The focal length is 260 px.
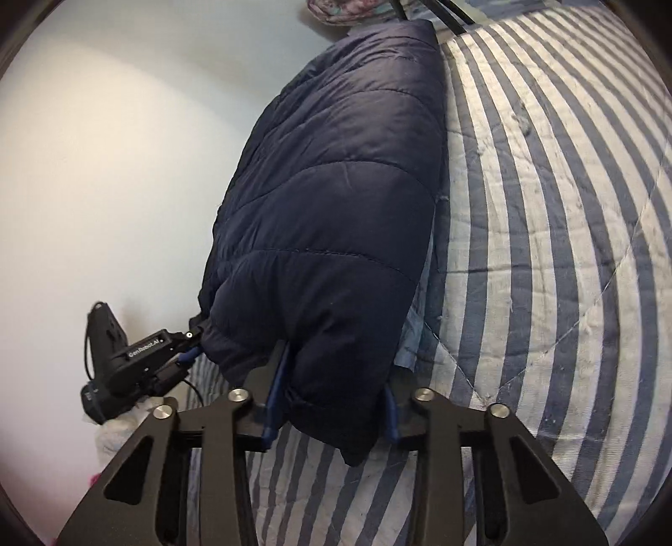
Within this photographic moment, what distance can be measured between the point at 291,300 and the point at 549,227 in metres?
0.142

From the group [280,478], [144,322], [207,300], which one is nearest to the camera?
[280,478]

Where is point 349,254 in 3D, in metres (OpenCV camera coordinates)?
(0.008, -0.012, 0.104)

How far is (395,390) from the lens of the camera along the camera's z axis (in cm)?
8.9

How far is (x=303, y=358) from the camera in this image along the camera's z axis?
0.351ft

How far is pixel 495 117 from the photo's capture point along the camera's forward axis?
143 millimetres

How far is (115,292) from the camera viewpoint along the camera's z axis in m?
0.319

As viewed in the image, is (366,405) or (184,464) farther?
(366,405)

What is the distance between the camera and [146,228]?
0.358m

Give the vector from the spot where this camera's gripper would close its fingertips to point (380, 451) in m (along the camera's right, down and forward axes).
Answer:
(0.030, 0.064, 0.001)

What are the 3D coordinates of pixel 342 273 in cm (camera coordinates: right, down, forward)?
(0.5, -0.4, 10.2)

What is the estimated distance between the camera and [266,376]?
94mm

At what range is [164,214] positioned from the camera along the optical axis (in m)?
0.380

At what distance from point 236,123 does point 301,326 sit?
1.799 feet

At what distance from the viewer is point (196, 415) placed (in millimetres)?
73

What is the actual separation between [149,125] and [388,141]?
497mm

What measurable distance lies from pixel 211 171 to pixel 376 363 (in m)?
0.490

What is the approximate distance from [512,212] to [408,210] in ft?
0.243

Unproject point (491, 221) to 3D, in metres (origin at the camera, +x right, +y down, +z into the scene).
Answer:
(0.097, -0.037, 0.131)

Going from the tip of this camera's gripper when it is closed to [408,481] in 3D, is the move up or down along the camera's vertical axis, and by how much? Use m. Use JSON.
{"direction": "down", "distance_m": 0.073}

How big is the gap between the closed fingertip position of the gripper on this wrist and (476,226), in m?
0.114

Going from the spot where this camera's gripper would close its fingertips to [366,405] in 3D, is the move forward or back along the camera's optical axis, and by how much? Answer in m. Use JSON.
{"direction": "back", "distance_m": 0.033}

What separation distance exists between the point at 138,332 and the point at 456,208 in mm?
462

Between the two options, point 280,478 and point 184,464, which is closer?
point 184,464

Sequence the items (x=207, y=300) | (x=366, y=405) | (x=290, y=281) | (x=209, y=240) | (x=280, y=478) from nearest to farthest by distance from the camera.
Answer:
(x=366, y=405), (x=290, y=281), (x=280, y=478), (x=207, y=300), (x=209, y=240)

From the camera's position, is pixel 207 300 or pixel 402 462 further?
pixel 207 300

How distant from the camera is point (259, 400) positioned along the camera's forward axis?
0.266 feet
